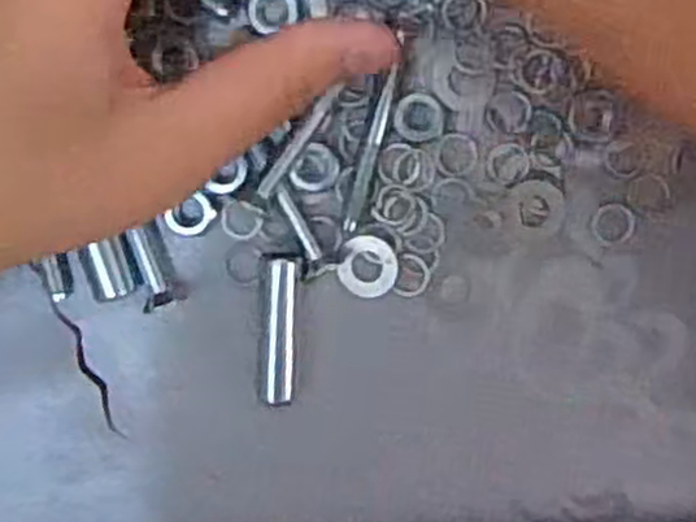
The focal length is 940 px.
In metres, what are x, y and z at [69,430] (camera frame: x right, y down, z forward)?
(-0.075, 0.046, 0.254)

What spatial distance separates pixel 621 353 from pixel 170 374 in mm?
122

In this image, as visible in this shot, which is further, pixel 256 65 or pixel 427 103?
pixel 427 103

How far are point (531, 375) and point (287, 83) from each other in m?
0.108

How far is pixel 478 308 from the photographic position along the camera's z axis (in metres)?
0.251

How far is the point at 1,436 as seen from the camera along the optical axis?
10.10 inches

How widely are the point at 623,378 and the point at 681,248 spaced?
3.8 cm

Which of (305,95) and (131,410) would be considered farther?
(131,410)

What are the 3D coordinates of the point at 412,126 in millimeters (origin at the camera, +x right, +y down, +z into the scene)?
(17, -35, 240)

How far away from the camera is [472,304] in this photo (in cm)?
25.0

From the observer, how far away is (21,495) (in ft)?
0.852

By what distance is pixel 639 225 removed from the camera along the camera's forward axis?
244 millimetres

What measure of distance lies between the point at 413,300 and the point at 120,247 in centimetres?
7.7

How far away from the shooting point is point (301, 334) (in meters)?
0.246

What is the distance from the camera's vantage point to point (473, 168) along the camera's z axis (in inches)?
9.51

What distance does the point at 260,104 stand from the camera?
20.0cm

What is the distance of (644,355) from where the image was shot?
0.251 meters

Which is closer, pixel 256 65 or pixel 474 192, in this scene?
pixel 256 65

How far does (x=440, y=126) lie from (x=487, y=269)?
4.0 centimetres

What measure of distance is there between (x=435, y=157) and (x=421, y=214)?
0.015m

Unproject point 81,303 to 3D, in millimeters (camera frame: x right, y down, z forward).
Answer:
(-70, 11, 246)
